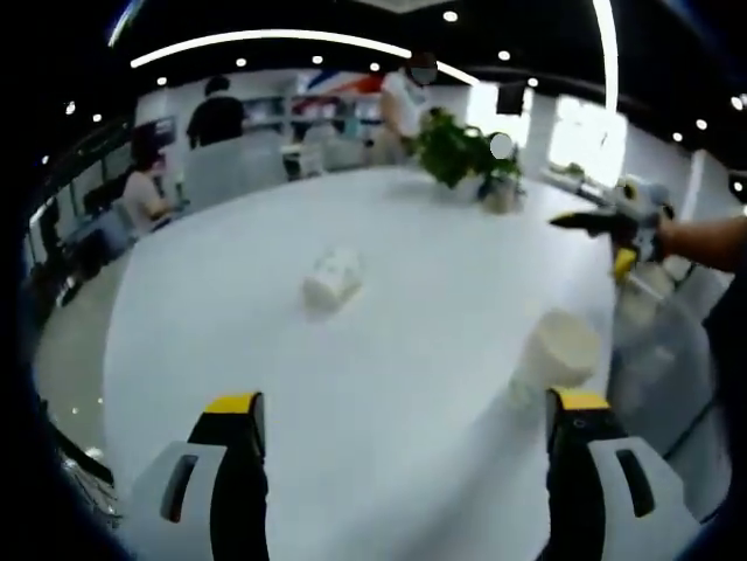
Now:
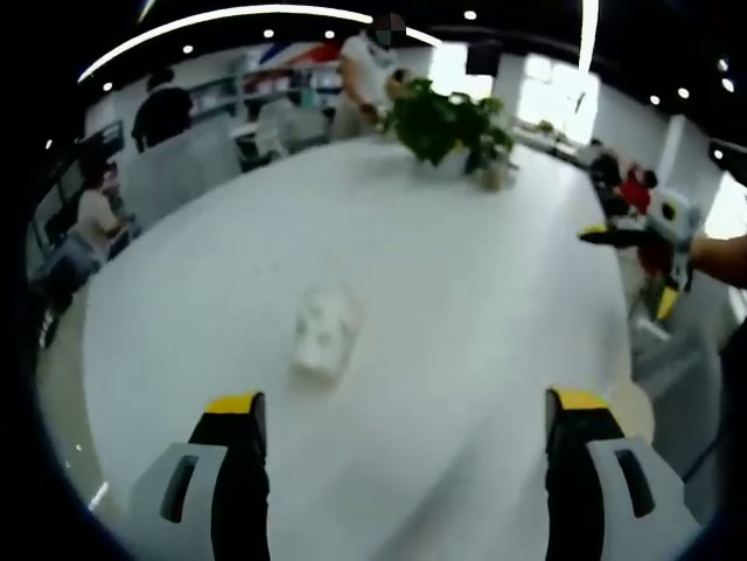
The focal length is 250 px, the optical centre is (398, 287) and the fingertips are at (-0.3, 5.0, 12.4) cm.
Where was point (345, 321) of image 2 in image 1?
[351, 268]
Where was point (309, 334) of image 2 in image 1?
[321, 267]
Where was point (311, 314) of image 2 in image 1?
[325, 255]
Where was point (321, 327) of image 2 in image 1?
[333, 262]
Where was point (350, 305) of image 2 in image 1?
[358, 260]
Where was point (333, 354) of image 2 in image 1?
[337, 283]
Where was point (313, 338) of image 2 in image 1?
[325, 269]
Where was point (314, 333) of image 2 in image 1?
[325, 265]
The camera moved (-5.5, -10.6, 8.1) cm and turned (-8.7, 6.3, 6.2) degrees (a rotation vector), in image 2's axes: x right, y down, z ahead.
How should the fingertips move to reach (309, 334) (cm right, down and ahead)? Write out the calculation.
Match in image 1: (321, 267)
Lens distortion: small
Corrected for the turn = (321, 267) rotated by (8.7, -6.3, -6.2) degrees = (284, 237)
Parallax in y = 237 - 334 = -97 px
Pixels from centre = 237 - 287 = -50 px
Depth = (focal length * move down - pixels from centre * move ahead) / parallax = (250 * (-10.6) - (-50) * 8.1) / (-97) = (-2650 - (-405)) / (-97) = -2245 / (-97) = 23.1 cm
Right of the camera ≈ -8.7 cm
Down from the camera ≈ 4.6 cm
From the fingertips = (right, down, depth) - fingertips = (-8.7, 4.6, 23.1) - (-0.3, 5.0, 12.4) = (-8.4, -0.4, 10.7) cm
Between the fingers? no
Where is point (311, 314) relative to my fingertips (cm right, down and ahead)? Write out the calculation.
Match in image 1: (325, 255)
Lens distortion: small
Corrected for the turn = (325, 255) rotated by (8.7, -6.3, -6.2) degrees = (286, 224)
Parallax in y = 224 - 314 = -90 px
Pixels from centre = 224 - 287 = -63 px
Depth = (focal length * move down - pixels from centre * move ahead) / parallax = (250 * (-10.6) - (-63) * 8.1) / (-90) = (-2650 - (-510.3)) / (-90) = -2139.7 / (-90) = 23.8 cm
Right of the camera ≈ -8.8 cm
Down from the camera ≈ 2.7 cm
From the fingertips = (right, down, depth) - fingertips = (-8.8, 2.7, 23.8) - (-0.3, 5.0, 12.4) = (-8.5, -2.3, 11.4) cm
Between the fingers? no
